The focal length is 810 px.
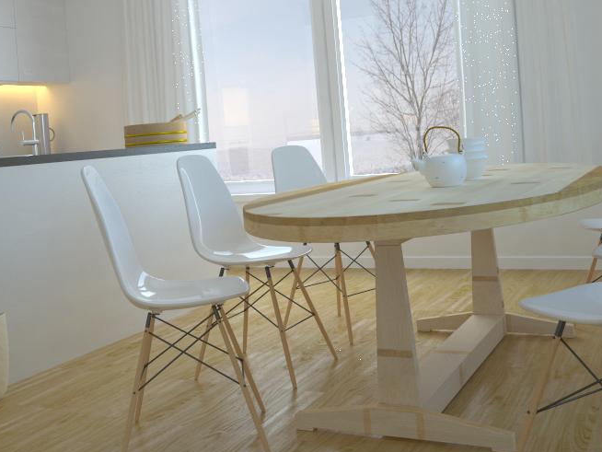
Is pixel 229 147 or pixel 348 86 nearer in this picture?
pixel 348 86

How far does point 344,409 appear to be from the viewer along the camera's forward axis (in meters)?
2.65

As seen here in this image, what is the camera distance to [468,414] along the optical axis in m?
2.78

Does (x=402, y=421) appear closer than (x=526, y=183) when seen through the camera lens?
Yes

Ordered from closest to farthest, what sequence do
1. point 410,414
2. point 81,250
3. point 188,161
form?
point 410,414, point 188,161, point 81,250

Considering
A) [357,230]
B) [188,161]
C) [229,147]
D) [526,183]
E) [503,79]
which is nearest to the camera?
[357,230]

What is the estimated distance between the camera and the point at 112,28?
6.43 m

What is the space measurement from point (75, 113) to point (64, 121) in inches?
5.4

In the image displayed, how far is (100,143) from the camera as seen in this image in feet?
21.7

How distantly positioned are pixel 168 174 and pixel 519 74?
2.29 meters

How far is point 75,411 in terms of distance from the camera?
304 centimetres

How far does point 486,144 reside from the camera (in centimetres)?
521

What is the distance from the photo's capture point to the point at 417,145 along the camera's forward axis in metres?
5.60

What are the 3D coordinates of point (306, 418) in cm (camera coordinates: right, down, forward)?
(2, 61, 270)

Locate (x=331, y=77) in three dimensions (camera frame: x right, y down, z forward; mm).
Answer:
(222, -1053, 5755)

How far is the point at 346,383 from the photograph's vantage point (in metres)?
3.18

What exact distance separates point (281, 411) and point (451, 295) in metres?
2.00

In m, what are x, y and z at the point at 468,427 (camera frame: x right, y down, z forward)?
(0.48, 0.57, 2.48)

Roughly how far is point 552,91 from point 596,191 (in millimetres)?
2598

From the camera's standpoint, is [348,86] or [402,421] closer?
[402,421]

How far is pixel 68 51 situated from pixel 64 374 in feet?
12.7

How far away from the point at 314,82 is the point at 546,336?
2.81 m

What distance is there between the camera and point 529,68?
507 centimetres
